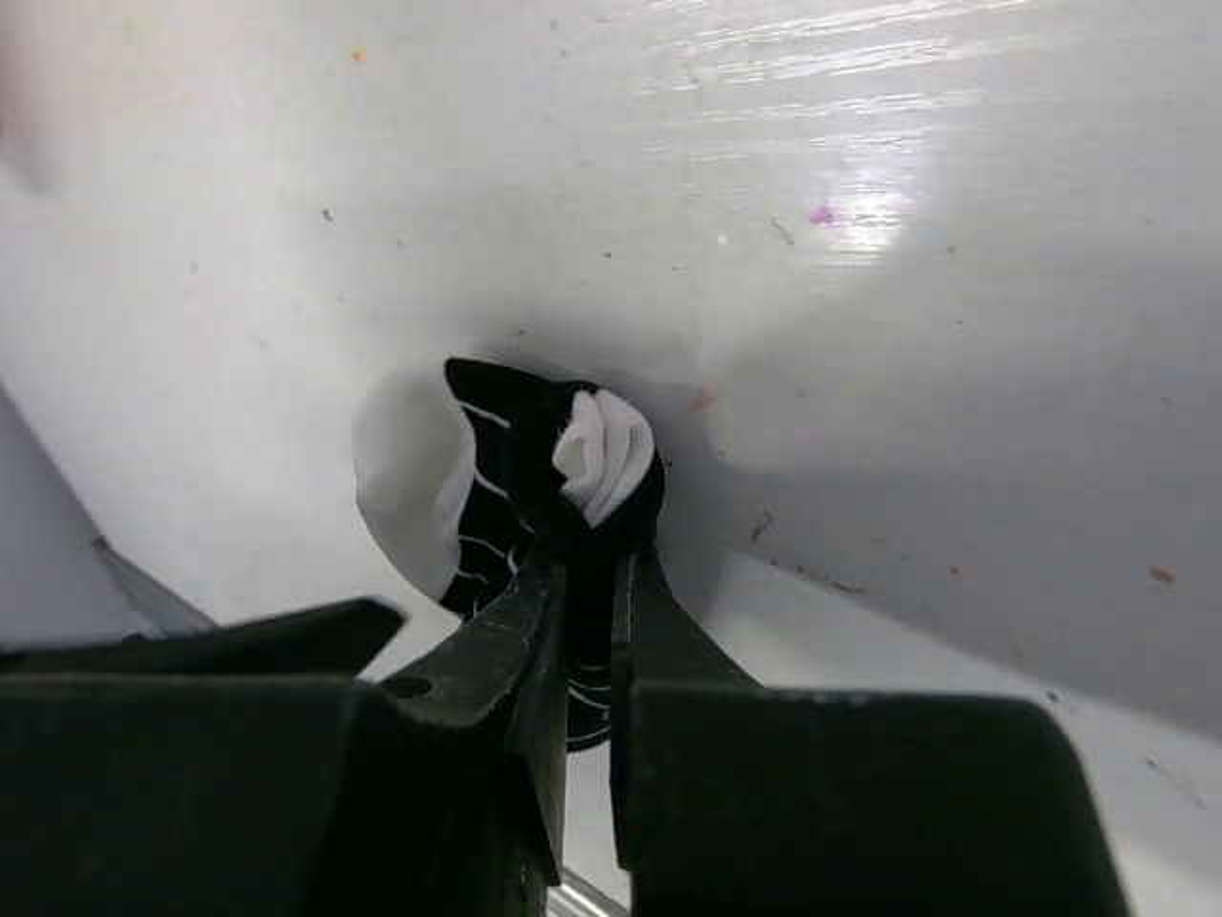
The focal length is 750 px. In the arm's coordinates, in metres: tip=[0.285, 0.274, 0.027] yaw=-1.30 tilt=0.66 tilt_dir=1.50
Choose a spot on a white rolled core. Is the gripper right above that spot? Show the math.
White rolled core: at (608, 455)
Spot straight below the gripper: (647, 502)
Gap right in the image ≈ 0.001 m
Gap up in the image ≈ 0.022 m
Image right, in the arm's axes = (cos(yaw), sin(yaw)) = (cos(-1.30), sin(-1.30)) = (0.267, -0.964)
Image up, in the arm's axes = (-sin(yaw), cos(yaw)) = (0.964, 0.267)
Move = gap right * image right + gap up * image up = 0.001 * (0.267, -0.964) + 0.022 * (0.964, 0.267) = (0.021, 0.005) m
Target = tip + move = (0.285, 0.274) + (0.021, 0.005) = (0.306, 0.279) m
Length of the move = sqrt(0.021^2 + 0.005^2) = 0.022 m
Lined up (within 0.02 m)? 0.022 >= 0.02, so no
